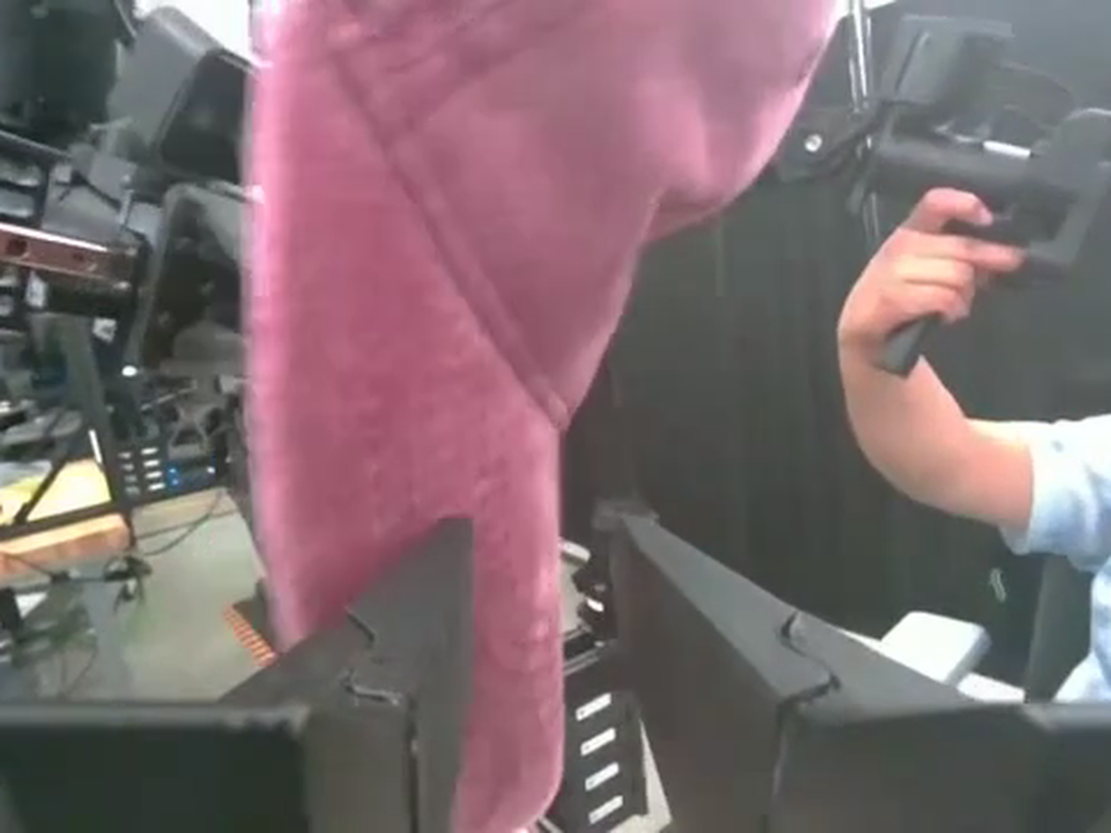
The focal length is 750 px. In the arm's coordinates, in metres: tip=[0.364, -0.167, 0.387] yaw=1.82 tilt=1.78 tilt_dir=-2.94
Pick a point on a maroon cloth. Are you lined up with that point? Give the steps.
Maroon cloth: pixel (415, 304)
Spot straight below the gripper: (548, 554)
Error right in the picture ≈ -0.012 m
Error up in the picture ≈ 0.002 m
Picture right, in the arm's axes = (cos(yaw), sin(yaw)) = (cos(1.82), sin(1.82)) = (-0.247, 0.969)
Picture up, in the arm's axes = (-sin(yaw), cos(yaw)) = (-0.969, -0.247)
Move = error right × picture right + error up × picture up = -0.012 × (-0.247, 0.969) + 0.002 × (-0.969, -0.247) = (0.001, -0.012) m
Goal = tip + move = (0.364, -0.167) + (0.001, -0.012) = (0.365, -0.179) m
Distance to move = √(0.001² + (-0.012)²) = 0.012 m
Lined up (within 0.02 m)? 0.012 < 0.02, so yes
